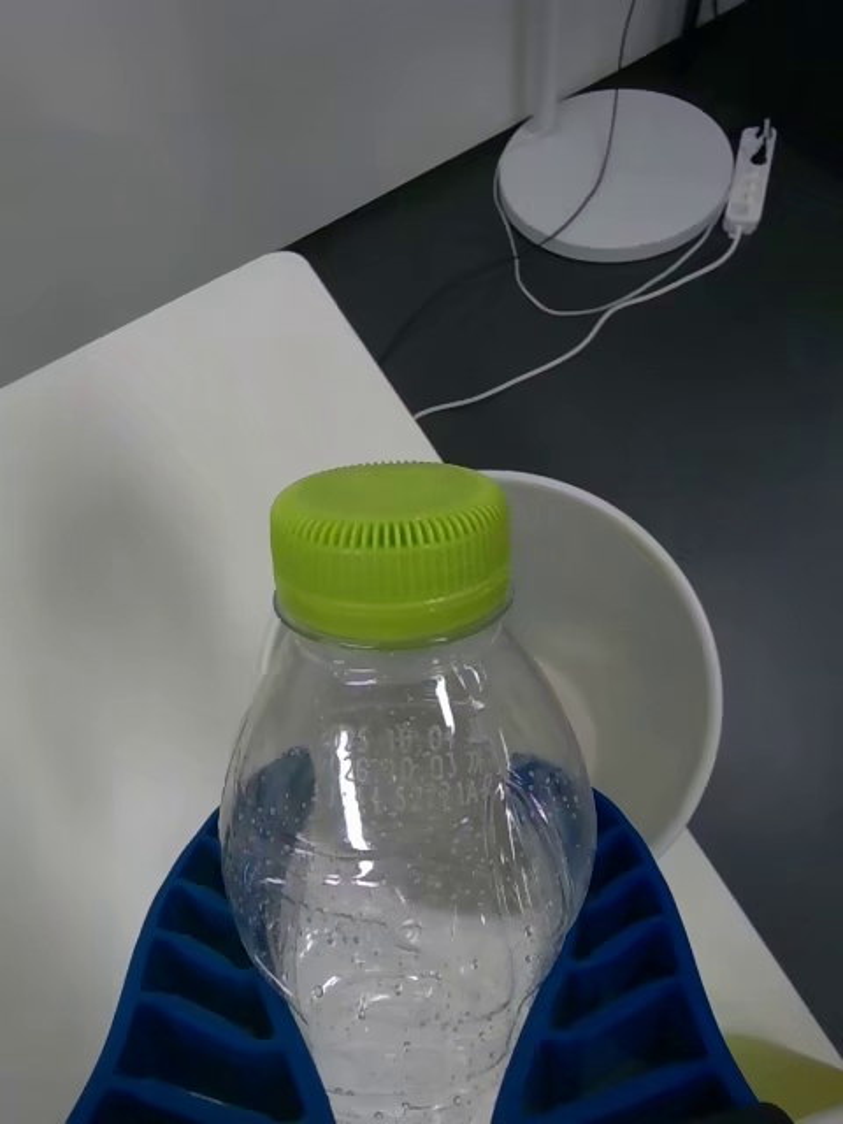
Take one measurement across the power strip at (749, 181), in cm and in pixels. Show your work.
Physical size ≈ 8.4 cm
Edges: (732, 178), (768, 185)
Apparent size = sqrt((768 - 732)^2 + (185 - 178)^2) = 37 px
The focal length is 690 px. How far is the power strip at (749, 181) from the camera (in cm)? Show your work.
Distance from the camera = focal length * physical size / apparent size = 690 * 8.4 / 37 = 156.6 cm
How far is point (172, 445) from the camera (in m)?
0.67
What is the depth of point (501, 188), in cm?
172.3
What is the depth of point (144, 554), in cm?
62.5
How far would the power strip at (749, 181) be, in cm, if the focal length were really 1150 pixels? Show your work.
Distance from the camera = focal length * physical size / apparent size = 1150 * 8.4 / 37 = 261.1 cm
